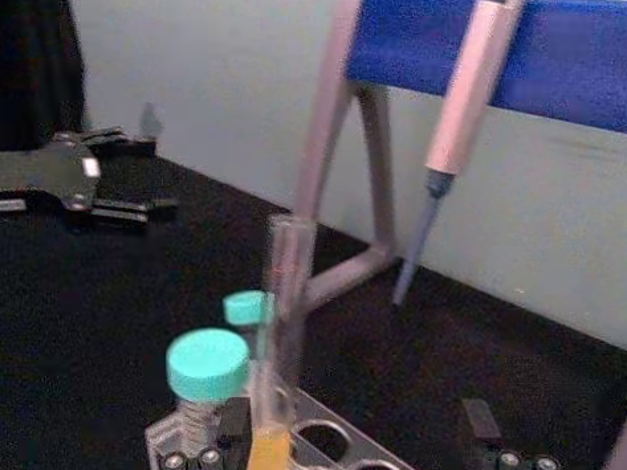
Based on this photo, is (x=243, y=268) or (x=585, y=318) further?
(x=243, y=268)

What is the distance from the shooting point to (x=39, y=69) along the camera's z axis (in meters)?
0.910

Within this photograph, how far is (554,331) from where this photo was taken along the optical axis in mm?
453

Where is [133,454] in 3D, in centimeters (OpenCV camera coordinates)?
(-11.0, 13.5, 31.9)

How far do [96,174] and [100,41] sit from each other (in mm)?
592

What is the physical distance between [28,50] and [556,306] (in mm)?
898

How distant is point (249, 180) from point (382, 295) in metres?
0.307

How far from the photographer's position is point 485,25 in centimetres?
29.8

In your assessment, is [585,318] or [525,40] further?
[585,318]

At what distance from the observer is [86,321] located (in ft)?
1.450

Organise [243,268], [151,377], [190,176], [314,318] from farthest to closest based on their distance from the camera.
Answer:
[190,176] > [243,268] > [314,318] > [151,377]

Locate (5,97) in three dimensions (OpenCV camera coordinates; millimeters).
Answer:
(-537, -241, 932)

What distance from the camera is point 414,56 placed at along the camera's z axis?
1.194 feet

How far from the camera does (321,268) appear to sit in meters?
0.546

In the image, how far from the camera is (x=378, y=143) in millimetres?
472

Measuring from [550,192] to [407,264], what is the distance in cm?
17.6

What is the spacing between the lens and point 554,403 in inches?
14.64

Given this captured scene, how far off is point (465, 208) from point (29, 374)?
397 mm

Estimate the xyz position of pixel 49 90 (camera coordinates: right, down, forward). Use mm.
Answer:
(-462, -253, 934)

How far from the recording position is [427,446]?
1.095 ft

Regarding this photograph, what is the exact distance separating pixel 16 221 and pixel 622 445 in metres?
0.632

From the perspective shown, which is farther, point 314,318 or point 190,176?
point 190,176

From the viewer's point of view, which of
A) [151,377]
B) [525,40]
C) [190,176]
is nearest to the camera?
[525,40]
